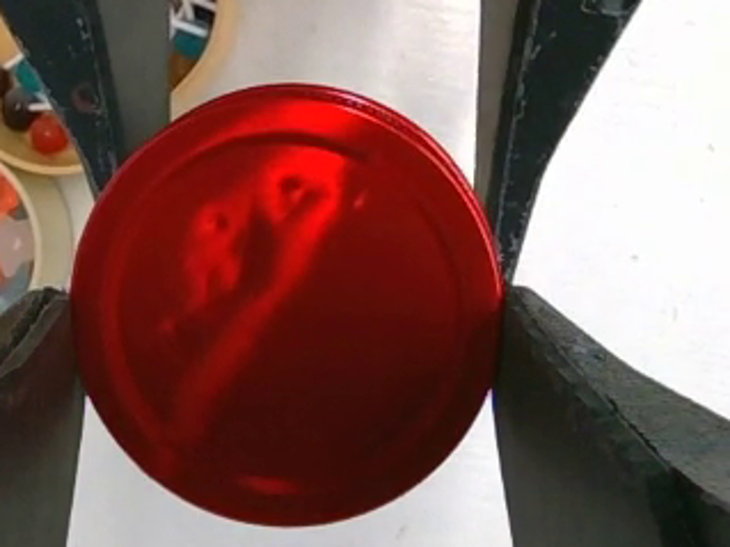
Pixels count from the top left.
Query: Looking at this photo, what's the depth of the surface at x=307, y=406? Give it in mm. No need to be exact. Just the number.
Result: 142
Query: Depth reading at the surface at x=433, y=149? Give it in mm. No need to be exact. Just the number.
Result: 139
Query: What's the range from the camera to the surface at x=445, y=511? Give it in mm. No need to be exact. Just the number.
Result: 373
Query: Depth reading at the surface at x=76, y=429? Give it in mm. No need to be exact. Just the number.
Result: 136
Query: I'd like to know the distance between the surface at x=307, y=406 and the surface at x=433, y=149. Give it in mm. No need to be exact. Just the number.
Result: 40
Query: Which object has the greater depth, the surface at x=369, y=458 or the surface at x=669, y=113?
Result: surface at x=669, y=113
